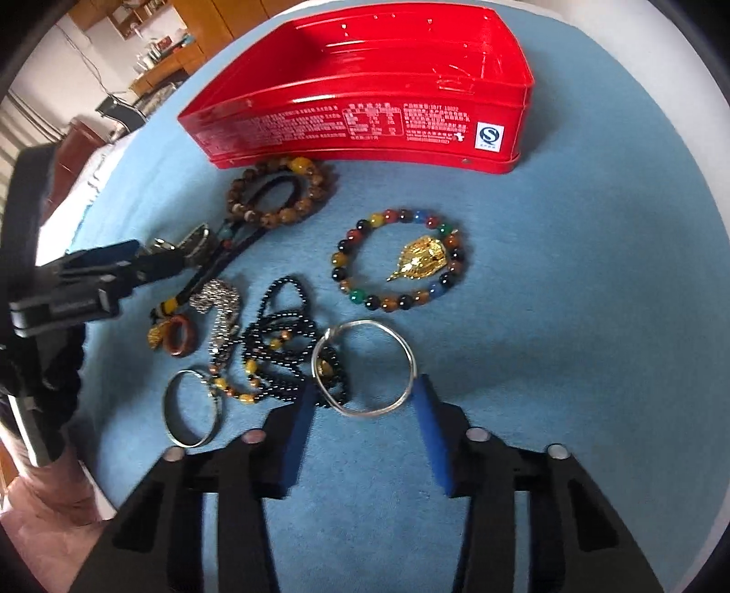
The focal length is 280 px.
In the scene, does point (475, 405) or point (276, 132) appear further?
point (276, 132)

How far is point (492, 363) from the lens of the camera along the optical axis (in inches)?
4.58

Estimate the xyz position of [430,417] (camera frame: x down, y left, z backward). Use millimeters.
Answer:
(35, -21, -87)

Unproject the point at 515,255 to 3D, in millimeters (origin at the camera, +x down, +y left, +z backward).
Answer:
(-29, -77, -129)

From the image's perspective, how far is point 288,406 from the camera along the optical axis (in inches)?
3.62

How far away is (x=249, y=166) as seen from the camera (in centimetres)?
18.8

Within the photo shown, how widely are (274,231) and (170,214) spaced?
129 millimetres

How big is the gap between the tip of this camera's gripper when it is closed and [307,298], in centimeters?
5.4

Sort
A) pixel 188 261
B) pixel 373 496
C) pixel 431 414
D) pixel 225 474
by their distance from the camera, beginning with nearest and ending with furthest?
pixel 225 474, pixel 431 414, pixel 373 496, pixel 188 261

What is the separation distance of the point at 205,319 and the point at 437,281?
136 mm

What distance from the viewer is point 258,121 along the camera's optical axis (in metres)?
0.14

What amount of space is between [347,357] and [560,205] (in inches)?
6.04

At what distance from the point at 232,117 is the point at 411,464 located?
0.743ft

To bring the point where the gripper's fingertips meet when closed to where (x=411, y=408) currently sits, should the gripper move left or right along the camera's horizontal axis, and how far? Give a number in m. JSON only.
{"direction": "right", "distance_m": 0.019}

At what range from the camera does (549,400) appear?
10.5 cm

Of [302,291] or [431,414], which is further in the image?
[302,291]

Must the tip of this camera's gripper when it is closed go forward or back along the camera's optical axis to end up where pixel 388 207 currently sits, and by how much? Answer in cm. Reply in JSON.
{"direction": "forward", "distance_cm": 2.1}

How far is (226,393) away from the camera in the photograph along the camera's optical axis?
0.13 m

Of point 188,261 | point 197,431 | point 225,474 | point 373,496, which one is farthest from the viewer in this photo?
point 188,261

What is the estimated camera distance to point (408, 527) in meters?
0.10

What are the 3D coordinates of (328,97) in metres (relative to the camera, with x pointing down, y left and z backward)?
(-0.116, 0.020, -0.119)

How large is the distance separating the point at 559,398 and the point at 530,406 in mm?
16

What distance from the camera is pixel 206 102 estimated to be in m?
0.16

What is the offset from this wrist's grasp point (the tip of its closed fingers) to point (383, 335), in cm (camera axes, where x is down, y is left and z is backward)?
(-2.5, -0.7, 0.0)

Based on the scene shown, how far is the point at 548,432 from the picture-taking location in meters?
0.10

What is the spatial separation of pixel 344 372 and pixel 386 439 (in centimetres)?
3.6
